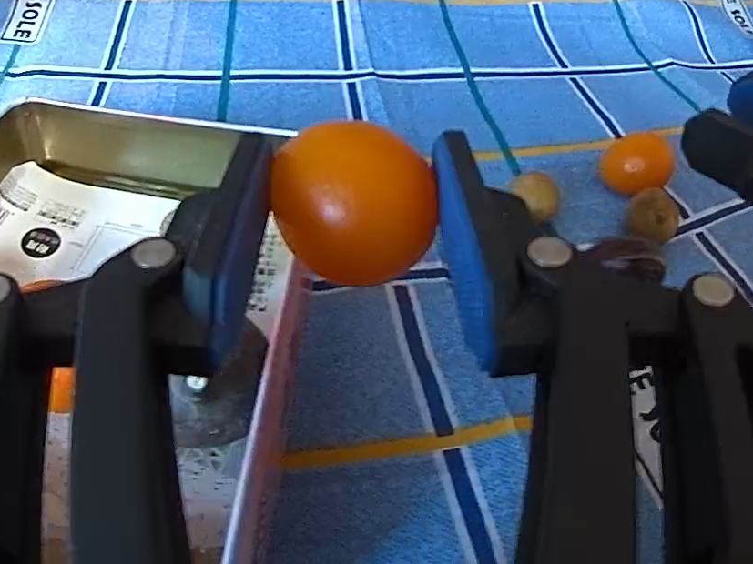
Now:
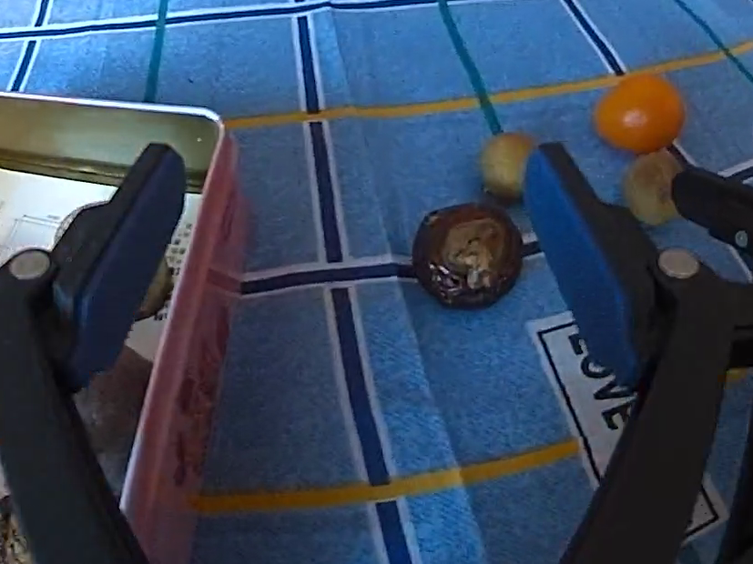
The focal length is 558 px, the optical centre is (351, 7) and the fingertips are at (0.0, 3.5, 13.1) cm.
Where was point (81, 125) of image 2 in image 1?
[175, 144]
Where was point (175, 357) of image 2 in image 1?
[282, 339]
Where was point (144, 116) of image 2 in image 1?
[239, 138]
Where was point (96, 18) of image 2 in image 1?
[165, 69]
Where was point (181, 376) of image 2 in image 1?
[285, 355]
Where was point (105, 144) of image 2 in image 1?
[192, 164]
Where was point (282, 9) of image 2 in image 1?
[334, 75]
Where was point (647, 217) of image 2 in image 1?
[643, 238]
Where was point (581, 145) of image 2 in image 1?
[589, 190]
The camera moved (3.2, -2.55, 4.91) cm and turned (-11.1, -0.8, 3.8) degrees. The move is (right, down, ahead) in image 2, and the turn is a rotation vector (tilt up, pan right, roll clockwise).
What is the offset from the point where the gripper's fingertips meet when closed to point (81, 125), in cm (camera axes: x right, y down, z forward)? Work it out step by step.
Match in image 1: (175, 144)
Lens distortion: too large to triangulate
Depth ≈ 19.2 cm
Right of the camera ≈ -10.3 cm
Down from the camera ≈ 4.5 cm
Offset = (right, down, depth) - fingertips = (-10.3, 4.5, 19.2) - (0.0, 3.5, 13.1) = (-10.3, 1.0, 6.1) cm
If I closed now, would that point be between the fingertips? no
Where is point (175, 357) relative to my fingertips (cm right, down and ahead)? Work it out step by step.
Match in image 1: (282, 339)
Lens distortion: too large to triangulate
Depth ≈ 11.2 cm
Right of the camera ≈ -4.3 cm
Down from the camera ≈ 8.6 cm
Offset = (right, down, depth) - fingertips = (-4.3, 8.6, 11.2) - (0.0, 3.5, 13.1) = (-4.3, 5.1, -1.9) cm
If I closed now, would that point be between the fingertips? no
